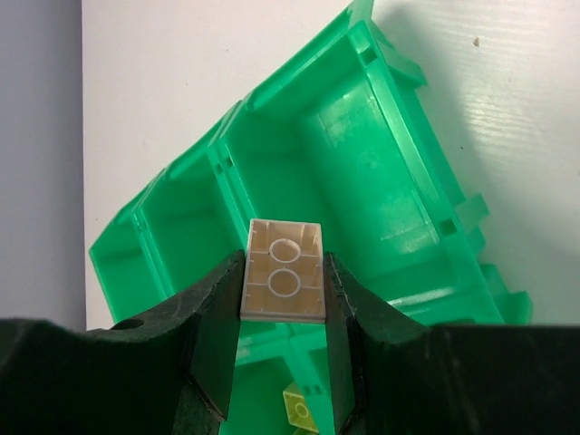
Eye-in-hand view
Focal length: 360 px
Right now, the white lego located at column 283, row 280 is 1.1 centimetres from the gripper tips.
